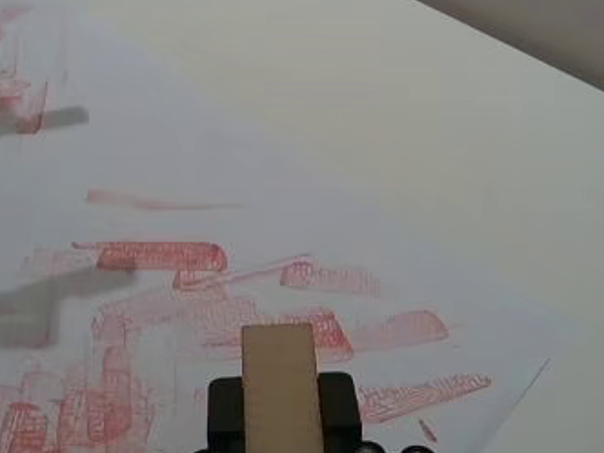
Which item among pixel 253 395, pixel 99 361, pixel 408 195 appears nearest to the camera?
pixel 253 395

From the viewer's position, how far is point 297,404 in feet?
0.51

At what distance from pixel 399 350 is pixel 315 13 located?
0.19 meters

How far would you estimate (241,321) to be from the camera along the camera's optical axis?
0.23 m

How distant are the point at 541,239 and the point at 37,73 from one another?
8.49 inches

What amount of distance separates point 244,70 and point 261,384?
19.0 cm

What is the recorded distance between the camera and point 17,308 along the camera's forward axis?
21.9 centimetres

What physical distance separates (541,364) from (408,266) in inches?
2.08

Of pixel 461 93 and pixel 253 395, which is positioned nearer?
pixel 253 395

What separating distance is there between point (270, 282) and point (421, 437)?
0.225 ft

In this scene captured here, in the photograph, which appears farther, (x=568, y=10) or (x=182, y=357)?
(x=568, y=10)

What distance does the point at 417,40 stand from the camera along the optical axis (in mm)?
347

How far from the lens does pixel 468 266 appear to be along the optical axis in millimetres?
255

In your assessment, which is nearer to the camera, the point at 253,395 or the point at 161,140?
the point at 253,395

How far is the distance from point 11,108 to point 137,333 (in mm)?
123

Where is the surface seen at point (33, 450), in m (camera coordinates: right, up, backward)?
(-0.073, -0.061, -0.190)

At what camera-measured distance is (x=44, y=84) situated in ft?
0.97

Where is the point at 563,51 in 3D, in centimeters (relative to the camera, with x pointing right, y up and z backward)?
(12.3, 8.2, -34.3)

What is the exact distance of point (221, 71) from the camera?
0.32 meters

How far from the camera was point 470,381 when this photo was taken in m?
0.23

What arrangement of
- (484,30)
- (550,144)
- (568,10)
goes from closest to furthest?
1. (550,144)
2. (568,10)
3. (484,30)

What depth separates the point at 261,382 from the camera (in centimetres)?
16.0

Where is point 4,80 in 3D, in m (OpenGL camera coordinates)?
(-0.126, 0.062, -0.294)
